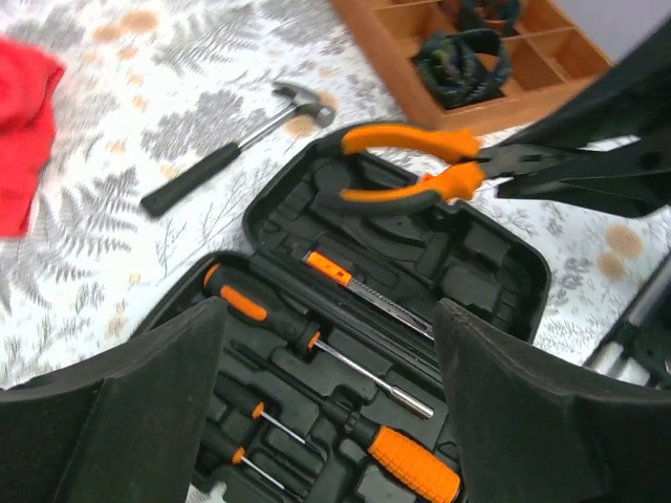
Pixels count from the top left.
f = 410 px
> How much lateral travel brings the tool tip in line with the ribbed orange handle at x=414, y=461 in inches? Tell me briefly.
From here, 2.1 inches right.
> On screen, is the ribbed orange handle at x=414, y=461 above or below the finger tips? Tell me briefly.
The ribbed orange handle at x=414, y=461 appears below the finger tips in the photo.
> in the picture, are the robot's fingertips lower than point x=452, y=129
Yes.
